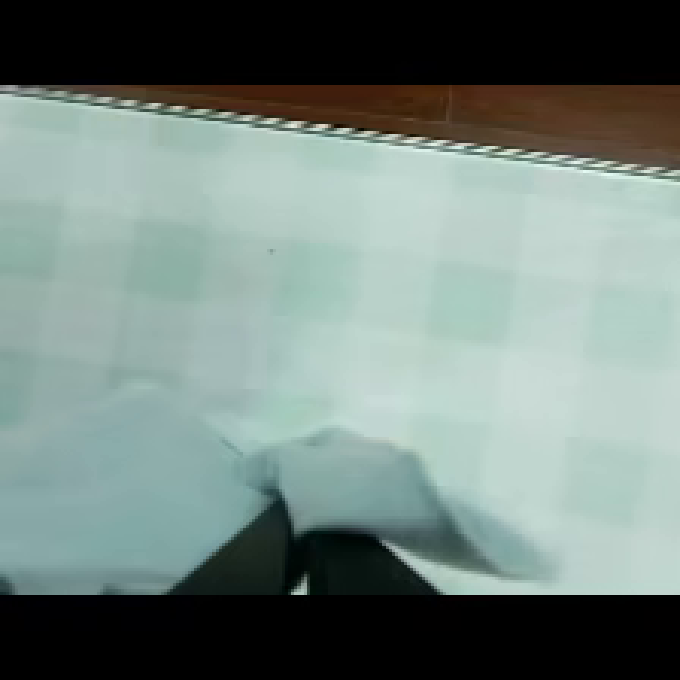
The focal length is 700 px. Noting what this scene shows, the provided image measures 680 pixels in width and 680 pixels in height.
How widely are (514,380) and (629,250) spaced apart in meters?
0.093

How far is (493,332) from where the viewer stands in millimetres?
364

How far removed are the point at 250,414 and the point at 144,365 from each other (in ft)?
0.203

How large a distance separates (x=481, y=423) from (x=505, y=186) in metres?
0.127

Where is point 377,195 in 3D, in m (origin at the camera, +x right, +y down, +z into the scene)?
(0.044, -0.097, 0.371)

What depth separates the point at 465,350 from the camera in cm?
36.4

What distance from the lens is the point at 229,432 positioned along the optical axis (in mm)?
363

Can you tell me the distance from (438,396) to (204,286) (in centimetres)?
13.6

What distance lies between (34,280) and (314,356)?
0.504 ft

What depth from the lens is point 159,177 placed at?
0.374 meters

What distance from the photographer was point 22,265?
371 millimetres

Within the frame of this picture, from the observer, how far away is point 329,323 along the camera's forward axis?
36.6 cm

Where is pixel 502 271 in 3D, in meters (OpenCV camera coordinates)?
(0.109, -0.056, 0.367)

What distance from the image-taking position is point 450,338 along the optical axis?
36.5 cm

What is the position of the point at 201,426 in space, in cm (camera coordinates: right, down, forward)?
(-4.8, 2.5, 36.2)

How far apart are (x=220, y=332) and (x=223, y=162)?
9.4cm

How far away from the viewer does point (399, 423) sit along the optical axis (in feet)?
1.184

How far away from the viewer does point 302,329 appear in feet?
1.202
